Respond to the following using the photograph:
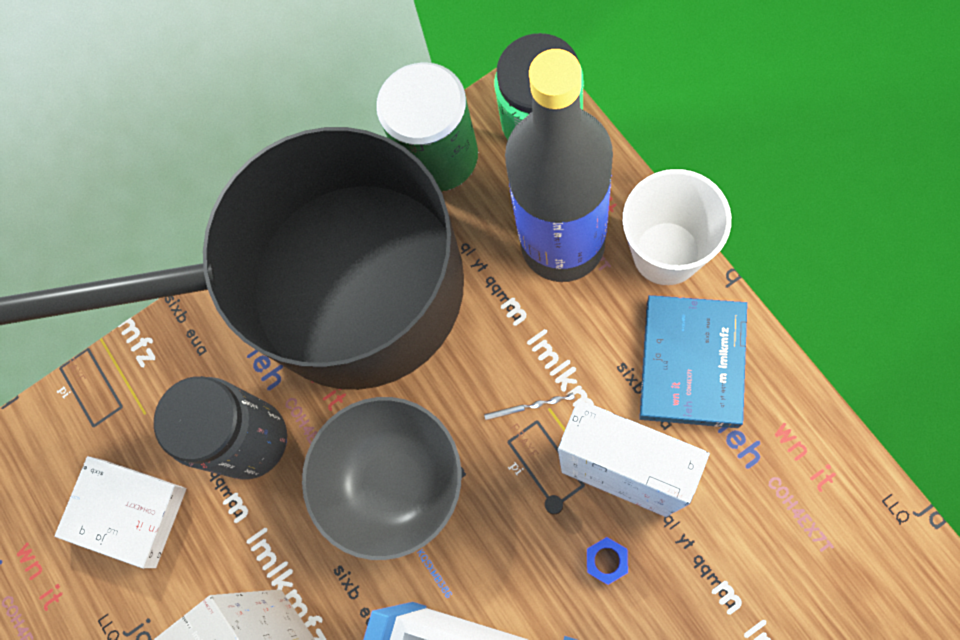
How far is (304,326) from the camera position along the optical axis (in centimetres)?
84.2

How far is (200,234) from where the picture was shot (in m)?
1.51

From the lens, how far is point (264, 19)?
3.874 feet

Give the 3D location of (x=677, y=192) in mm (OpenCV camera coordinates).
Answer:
(165, -106, 783)

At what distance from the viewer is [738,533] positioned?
0.76 meters

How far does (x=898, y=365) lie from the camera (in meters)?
1.62

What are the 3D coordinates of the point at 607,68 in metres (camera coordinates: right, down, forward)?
(0.248, -0.489, 1.823)

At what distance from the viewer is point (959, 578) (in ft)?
2.42

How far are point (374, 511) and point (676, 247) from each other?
348 millimetres

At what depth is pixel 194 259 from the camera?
156.2cm

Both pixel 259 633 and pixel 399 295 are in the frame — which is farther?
pixel 399 295

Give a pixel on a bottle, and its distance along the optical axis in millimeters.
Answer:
[559, 174], 630 millimeters

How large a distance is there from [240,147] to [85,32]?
0.37 meters

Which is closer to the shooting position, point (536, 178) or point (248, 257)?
point (536, 178)

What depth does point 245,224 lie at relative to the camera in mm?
811

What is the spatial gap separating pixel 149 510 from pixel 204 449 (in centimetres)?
13.5

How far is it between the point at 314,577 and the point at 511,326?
0.891 feet
